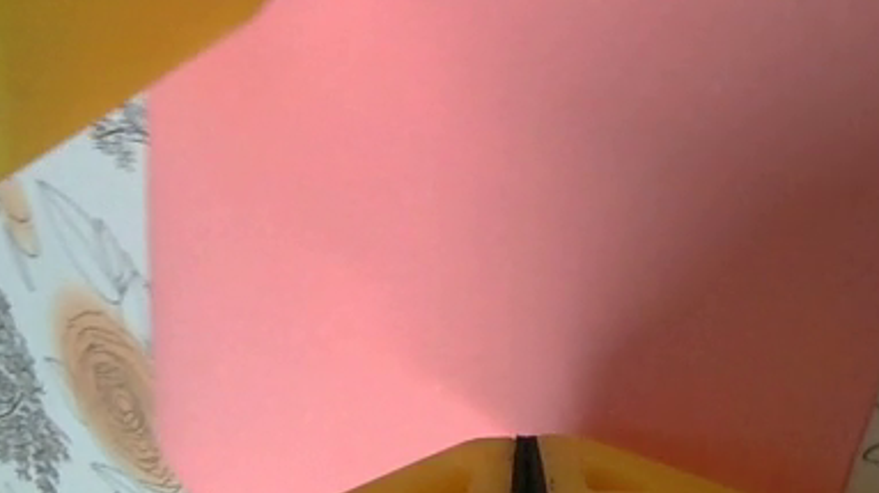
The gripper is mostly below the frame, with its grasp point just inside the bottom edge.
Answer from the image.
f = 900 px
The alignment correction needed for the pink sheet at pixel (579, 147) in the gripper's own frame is 0.5 cm right and 3.4 cm up.
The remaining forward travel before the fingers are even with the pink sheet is 0.9 cm.
